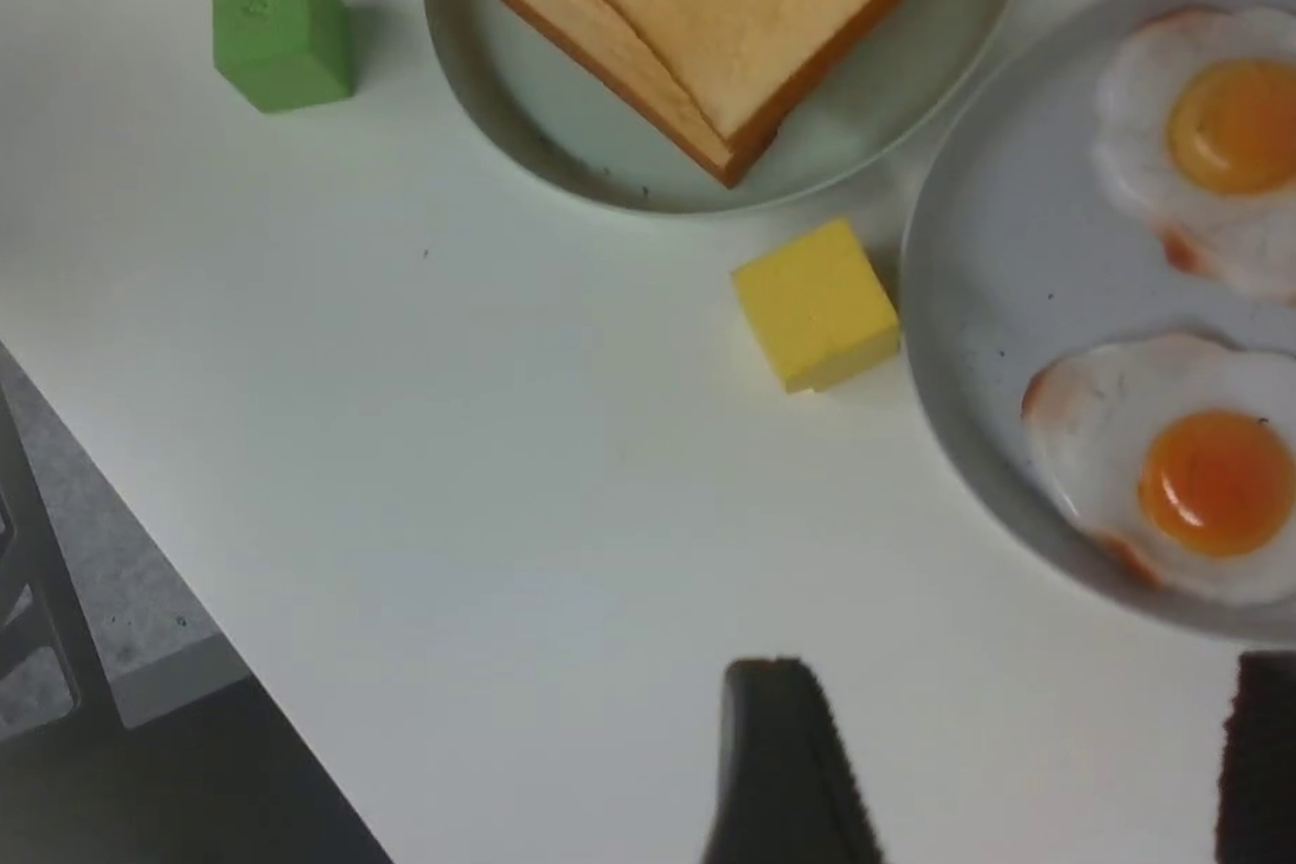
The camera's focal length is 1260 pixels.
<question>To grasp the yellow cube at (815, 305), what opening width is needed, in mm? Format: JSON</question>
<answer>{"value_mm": 35}</answer>
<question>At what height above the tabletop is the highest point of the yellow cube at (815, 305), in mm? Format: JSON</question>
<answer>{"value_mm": 34}</answer>
